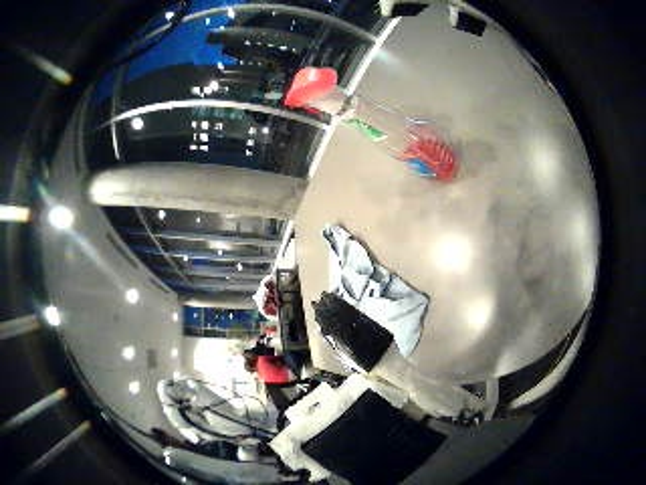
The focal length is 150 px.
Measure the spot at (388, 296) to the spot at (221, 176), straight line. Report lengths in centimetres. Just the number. 189.8
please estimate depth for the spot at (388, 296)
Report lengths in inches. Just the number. 12.3
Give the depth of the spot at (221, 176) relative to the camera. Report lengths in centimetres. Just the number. 144.6
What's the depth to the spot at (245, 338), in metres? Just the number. 5.003
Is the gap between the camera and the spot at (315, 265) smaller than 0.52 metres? no
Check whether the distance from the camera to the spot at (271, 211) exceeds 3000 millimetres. no
